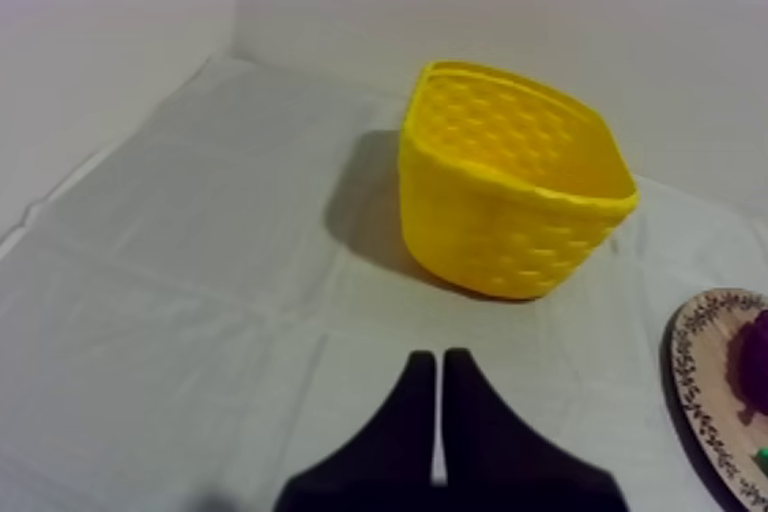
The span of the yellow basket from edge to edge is 17 cm.
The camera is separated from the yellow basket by 35 cm.
